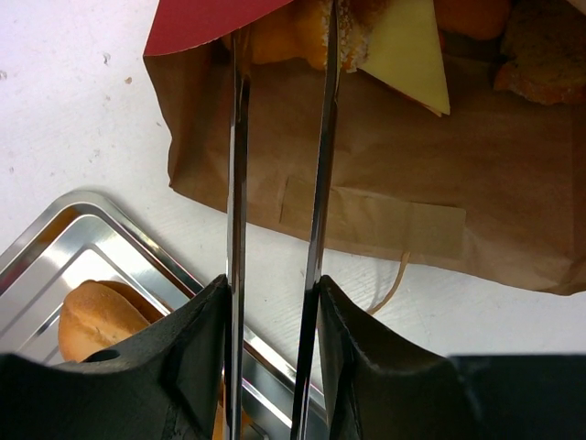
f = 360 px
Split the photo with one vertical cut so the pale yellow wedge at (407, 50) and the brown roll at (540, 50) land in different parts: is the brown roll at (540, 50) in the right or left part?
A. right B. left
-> A.
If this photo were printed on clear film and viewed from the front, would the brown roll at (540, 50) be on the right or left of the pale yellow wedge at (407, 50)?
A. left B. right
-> B.
